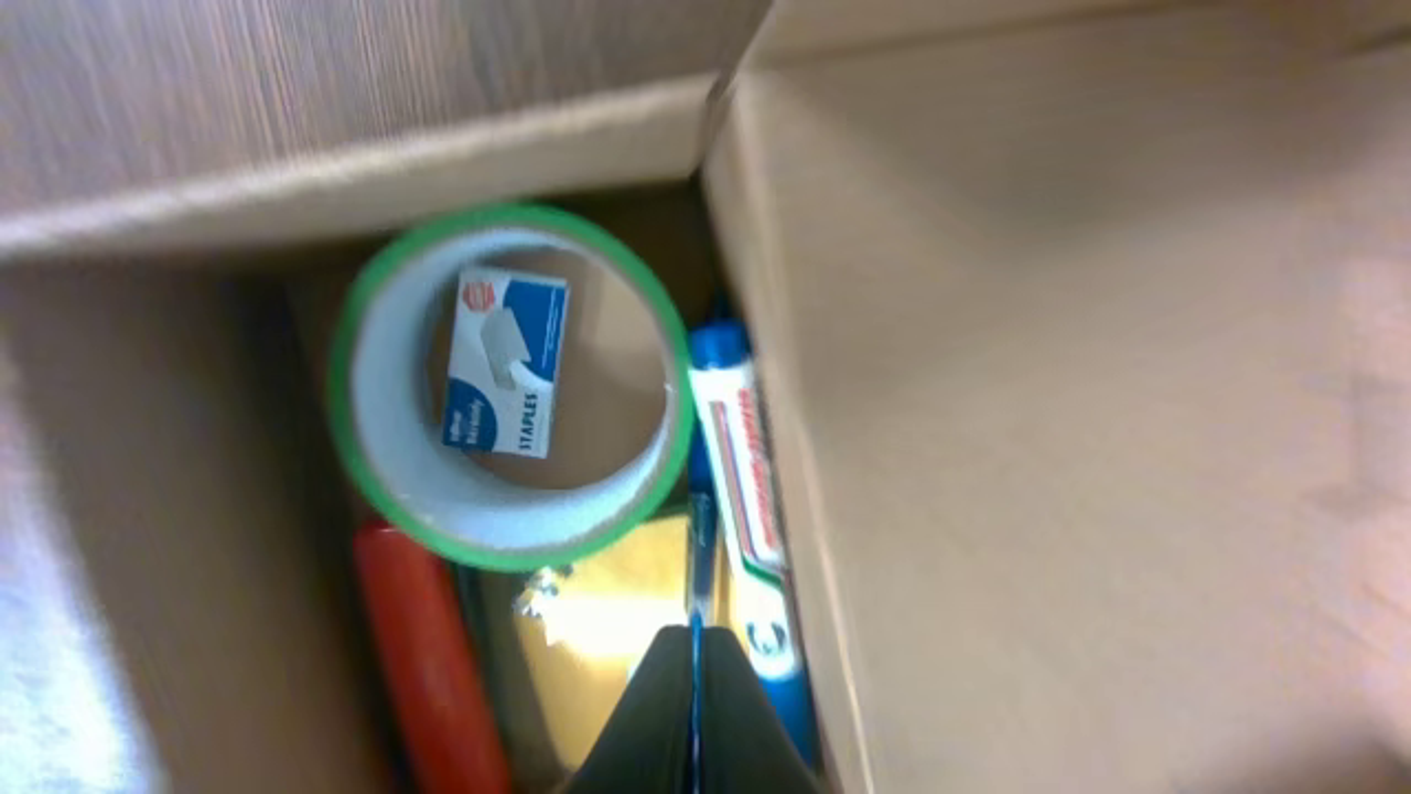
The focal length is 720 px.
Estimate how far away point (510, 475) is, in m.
0.220
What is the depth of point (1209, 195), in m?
0.138
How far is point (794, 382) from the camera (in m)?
0.128
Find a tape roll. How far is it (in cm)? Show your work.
Position in the image: (497, 526)
Opposite edges: (496, 208), (523, 569)
Size in the image = √((523 - 496)² + (569 - 208)²) = 362 px
Physical size ≈ 8.9 cm
Distance from the camera = focal length × physical size / size in the image = 720 × 8.9 / 362 = 17.7 cm
